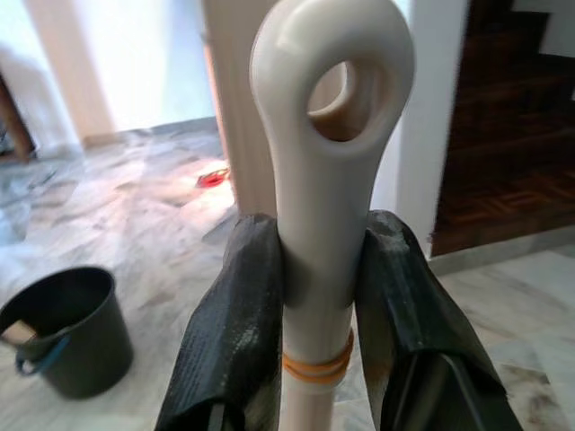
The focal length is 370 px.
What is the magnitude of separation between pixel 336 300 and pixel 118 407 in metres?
1.047

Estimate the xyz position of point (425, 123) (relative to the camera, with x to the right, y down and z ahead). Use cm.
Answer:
(33.6, -22.5, 90.3)

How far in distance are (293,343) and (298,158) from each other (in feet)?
0.182

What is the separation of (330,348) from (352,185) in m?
0.052

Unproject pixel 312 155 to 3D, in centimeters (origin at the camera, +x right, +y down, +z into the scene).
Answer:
(0.4, -1.1, 6.5)

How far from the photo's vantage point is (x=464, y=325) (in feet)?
0.208

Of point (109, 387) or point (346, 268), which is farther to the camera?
point (109, 387)

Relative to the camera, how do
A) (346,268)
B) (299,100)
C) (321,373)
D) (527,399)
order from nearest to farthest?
(299,100)
(346,268)
(321,373)
(527,399)

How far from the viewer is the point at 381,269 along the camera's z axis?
0.071 metres

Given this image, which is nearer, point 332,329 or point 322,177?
point 322,177

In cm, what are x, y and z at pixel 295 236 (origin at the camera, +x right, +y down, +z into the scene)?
(0.1, 0.5, 7.8)

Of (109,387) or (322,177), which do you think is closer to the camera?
(322,177)

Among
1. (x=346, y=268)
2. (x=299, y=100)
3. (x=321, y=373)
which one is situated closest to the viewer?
(x=299, y=100)

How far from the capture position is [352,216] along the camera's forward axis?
7.5cm

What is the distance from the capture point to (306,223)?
7.5 cm

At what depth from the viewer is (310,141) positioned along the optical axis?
6.4 centimetres

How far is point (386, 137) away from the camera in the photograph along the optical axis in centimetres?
7.0

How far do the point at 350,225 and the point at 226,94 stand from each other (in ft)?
3.843

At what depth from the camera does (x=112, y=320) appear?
2.974 feet

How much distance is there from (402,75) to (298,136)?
0.85 inches

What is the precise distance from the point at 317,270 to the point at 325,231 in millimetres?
11

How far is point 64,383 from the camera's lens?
0.903m

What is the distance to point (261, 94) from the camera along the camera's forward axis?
0.063 metres
